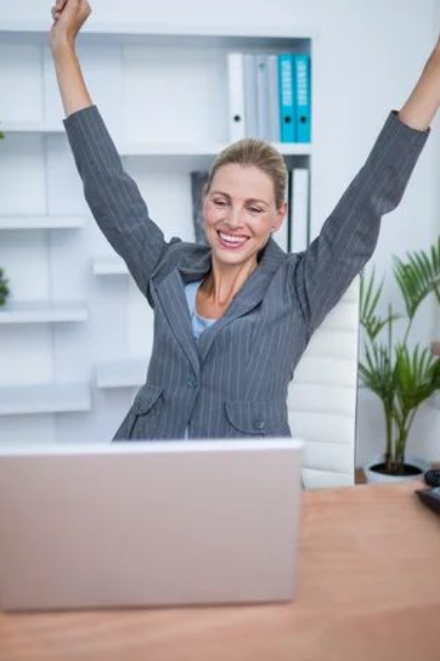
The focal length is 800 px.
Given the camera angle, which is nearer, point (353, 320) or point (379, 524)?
point (379, 524)

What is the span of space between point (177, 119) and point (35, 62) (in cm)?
58

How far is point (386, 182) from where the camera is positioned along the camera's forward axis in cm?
149

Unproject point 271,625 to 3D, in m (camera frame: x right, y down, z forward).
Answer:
(0.06, 0.33, 0.90)

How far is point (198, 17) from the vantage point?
10.3ft

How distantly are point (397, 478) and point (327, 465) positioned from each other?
1.52 meters

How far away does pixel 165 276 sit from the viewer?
174 centimetres

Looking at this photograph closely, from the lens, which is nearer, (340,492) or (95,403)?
(340,492)

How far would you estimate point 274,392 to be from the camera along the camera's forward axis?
5.22ft

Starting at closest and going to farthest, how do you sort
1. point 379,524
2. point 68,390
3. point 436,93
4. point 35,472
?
point 35,472 < point 379,524 < point 436,93 < point 68,390

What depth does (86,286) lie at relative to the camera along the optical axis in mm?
3213

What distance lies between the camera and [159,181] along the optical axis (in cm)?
320

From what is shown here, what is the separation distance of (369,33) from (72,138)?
2.02m

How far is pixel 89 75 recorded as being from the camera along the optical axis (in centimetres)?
307

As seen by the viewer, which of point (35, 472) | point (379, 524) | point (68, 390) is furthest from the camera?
point (68, 390)

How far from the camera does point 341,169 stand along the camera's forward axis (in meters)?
3.31

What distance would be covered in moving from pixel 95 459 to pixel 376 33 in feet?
9.51

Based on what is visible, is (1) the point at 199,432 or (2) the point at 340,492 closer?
(2) the point at 340,492

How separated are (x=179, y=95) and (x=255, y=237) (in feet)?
5.43

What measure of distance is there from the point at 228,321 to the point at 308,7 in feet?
6.92

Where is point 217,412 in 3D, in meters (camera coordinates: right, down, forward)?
(-0.01, 0.16, 1.56)

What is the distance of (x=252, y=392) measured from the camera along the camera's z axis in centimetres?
156

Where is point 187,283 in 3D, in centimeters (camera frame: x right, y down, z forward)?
(-7, -11, 178)
